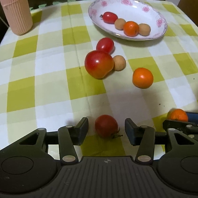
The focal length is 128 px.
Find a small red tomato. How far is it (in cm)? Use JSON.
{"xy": [106, 126], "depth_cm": 14.6}
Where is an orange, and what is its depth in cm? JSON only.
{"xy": [142, 77], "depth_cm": 18.5}
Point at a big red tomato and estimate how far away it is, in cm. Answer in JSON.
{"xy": [98, 64], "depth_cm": 17.3}
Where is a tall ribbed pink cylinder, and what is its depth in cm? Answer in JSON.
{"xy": [13, 4], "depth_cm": 15.2}
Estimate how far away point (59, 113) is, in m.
0.170
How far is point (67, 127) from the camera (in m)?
0.104
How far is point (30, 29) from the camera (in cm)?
23.9
